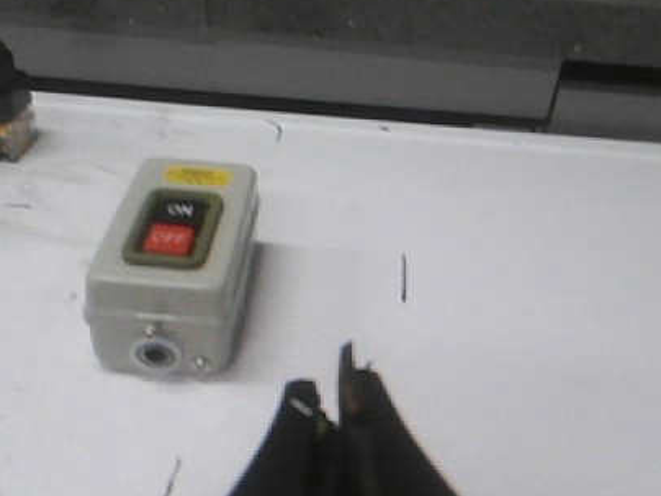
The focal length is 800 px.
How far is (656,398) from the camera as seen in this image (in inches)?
13.61

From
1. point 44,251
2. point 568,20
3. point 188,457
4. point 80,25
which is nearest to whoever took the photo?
point 188,457

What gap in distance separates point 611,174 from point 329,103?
0.606ft

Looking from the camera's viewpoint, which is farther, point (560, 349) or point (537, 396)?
point (560, 349)

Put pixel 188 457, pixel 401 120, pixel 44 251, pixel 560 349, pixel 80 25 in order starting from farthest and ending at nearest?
1. pixel 401 120
2. pixel 80 25
3. pixel 44 251
4. pixel 560 349
5. pixel 188 457

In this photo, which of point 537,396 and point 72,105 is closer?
point 537,396

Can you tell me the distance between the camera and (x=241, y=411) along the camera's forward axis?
0.324 metres

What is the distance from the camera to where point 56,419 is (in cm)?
31.4

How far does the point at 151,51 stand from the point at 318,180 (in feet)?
0.490

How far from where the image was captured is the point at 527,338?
14.62 inches

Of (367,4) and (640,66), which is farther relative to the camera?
(640,66)

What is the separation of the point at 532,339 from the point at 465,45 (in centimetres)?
20.2

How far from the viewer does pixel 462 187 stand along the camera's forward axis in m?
0.470

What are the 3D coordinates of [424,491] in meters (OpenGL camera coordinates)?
(0.009, -0.024, -0.082)

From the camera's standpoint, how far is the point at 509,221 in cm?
44.6

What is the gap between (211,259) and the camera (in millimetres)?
320

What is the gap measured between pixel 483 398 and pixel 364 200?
152 millimetres

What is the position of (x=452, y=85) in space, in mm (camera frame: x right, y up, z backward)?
(79, 106, -522)

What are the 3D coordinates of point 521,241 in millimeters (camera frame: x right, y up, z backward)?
(101, 4, -431)

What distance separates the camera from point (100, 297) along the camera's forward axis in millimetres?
311

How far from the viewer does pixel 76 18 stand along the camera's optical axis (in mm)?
493

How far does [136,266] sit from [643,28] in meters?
0.332

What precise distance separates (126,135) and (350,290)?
19.3 cm
